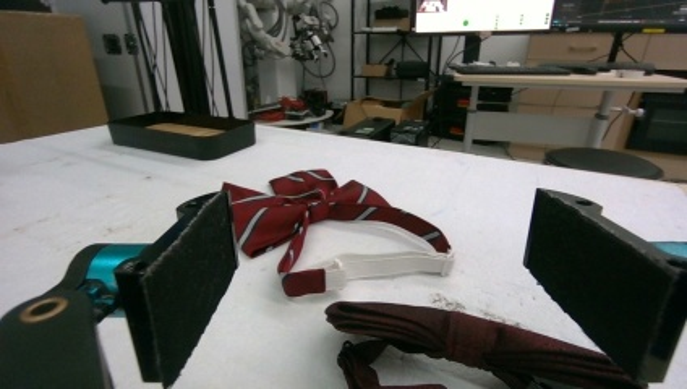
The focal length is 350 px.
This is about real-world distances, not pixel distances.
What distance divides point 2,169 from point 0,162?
0.03 metres

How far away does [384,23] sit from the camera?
3.09m

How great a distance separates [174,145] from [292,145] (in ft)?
0.49

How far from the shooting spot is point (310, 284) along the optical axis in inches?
7.47

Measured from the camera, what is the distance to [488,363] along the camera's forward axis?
0.14 metres

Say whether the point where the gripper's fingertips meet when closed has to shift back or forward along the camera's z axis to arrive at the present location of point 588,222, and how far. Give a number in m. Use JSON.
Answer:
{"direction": "back", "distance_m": 0.037}

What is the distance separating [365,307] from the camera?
13.4 cm

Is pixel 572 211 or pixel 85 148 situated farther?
pixel 85 148

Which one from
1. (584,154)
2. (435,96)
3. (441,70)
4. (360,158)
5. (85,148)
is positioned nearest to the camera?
(360,158)

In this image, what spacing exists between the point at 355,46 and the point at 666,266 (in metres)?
3.53

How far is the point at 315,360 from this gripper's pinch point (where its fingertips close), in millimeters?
87

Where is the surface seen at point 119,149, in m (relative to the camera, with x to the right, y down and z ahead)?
(-0.300, -0.058, 0.467)

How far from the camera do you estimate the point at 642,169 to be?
1016 mm

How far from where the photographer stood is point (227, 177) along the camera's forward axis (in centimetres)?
37.1

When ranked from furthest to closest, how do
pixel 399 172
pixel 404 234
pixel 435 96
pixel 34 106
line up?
1. pixel 435 96
2. pixel 34 106
3. pixel 399 172
4. pixel 404 234

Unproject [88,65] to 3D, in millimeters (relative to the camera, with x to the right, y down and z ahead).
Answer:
(-1258, -630, 1721)

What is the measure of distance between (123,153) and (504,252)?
1.500 feet

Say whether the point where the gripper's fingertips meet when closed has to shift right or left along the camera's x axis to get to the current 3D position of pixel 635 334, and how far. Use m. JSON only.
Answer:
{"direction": "right", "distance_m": 0.045}

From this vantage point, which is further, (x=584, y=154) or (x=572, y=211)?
(x=584, y=154)

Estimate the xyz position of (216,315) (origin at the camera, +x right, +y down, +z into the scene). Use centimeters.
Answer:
(-6.7, 6.4, 18.6)

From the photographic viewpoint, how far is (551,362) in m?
0.12

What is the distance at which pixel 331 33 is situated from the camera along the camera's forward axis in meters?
3.35

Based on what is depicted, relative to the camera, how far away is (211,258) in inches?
3.24

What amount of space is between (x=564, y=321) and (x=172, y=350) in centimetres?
19.0

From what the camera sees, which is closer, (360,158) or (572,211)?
(572,211)

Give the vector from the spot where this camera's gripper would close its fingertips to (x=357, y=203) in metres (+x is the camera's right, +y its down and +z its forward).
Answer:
(0.002, 0.001, 0.159)

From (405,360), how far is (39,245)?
10.45 inches
